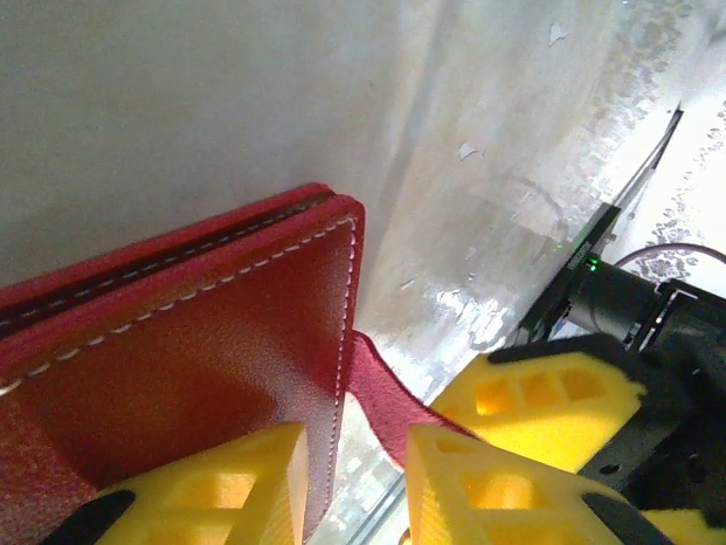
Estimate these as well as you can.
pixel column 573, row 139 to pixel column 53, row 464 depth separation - 16.9 centimetres
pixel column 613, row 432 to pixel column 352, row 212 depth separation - 4.5 centimetres
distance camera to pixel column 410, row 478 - 8.6 centimetres
